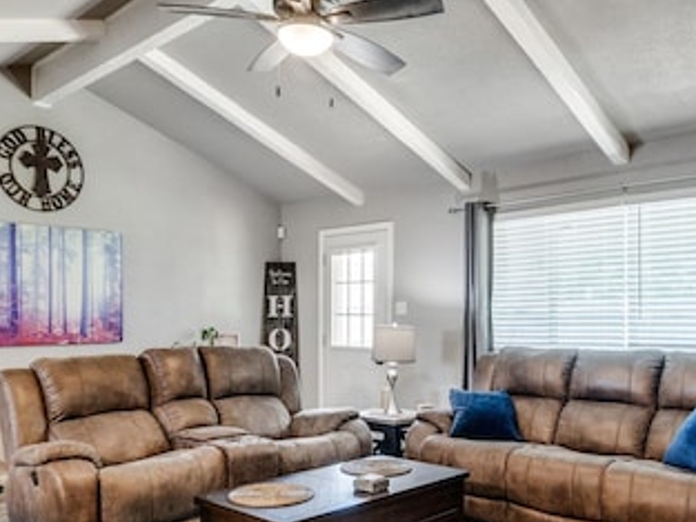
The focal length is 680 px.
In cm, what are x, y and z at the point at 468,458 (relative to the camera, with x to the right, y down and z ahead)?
(73, 120, 402)

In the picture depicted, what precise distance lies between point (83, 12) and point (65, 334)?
98.7 inches

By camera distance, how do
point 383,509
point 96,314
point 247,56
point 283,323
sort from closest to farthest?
point 383,509
point 247,56
point 96,314
point 283,323

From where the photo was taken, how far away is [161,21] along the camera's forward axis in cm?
429

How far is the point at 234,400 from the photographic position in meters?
4.63

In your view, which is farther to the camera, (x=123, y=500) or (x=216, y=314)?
(x=216, y=314)

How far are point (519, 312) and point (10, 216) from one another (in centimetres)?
405

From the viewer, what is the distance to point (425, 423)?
175 inches

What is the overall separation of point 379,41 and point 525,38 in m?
0.97

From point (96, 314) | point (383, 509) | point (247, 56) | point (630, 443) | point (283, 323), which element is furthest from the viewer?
point (283, 323)

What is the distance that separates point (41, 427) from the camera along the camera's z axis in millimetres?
3761

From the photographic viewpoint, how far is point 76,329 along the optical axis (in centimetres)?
573

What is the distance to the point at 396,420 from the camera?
5077 mm

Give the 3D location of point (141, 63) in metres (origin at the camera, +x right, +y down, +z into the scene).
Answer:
(-1.54, -1.47, 5.38)

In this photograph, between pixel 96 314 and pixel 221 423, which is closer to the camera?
pixel 221 423

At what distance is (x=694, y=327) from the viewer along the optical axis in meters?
4.45

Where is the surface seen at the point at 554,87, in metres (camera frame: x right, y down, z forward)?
(1.26, -1.04, 4.17)

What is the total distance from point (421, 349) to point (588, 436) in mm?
2129

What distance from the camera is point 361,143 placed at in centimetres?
576

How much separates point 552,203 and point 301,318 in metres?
2.99

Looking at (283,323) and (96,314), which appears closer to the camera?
(96,314)

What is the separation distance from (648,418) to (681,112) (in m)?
1.97

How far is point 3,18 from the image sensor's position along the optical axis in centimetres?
449
